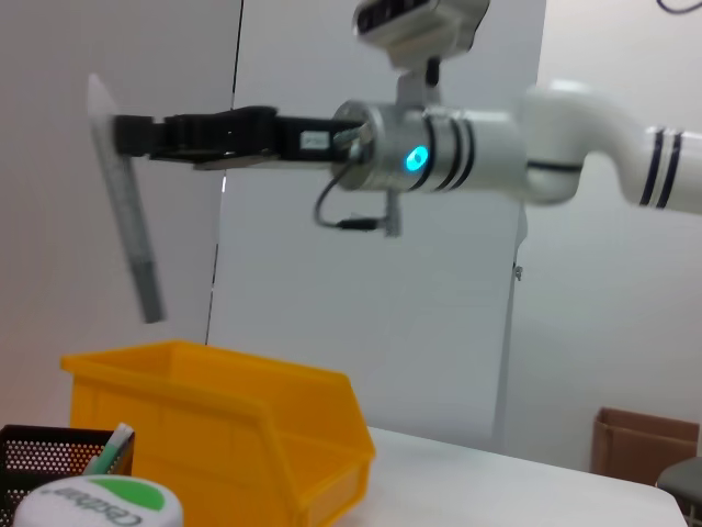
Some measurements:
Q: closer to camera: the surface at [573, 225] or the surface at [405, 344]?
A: That would be the surface at [405, 344].
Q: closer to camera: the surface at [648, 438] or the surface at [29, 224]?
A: That would be the surface at [29, 224].
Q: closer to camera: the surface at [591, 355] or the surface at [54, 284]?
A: That would be the surface at [54, 284].
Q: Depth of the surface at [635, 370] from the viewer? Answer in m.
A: It's about 2.57 m away.
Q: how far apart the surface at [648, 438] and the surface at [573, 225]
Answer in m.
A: The distance is about 0.85 m.
